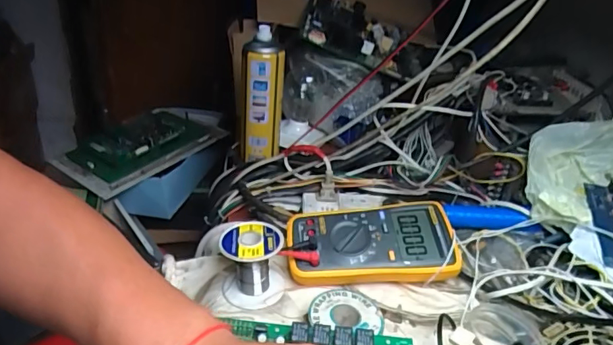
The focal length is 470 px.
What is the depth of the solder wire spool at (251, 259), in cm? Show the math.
Edge pixels: (251, 220), (251, 309)
Physical span ≈ 9.4 cm
Span in pixels = 309 - 220 = 89 px
Distance = focal length × physical span / span in pixels = 470 × 9.4 / 89 = 49.6 cm
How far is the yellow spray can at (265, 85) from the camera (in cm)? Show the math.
Edge pixels: (264, 23), (262, 159)
Physical span ≈ 20.9 cm
Span in pixels = √((264 - 262)² + (159 - 23)²) = 136 px
Distance = focal length × physical span / span in pixels = 470 × 20.9 / 136 = 72.2 cm
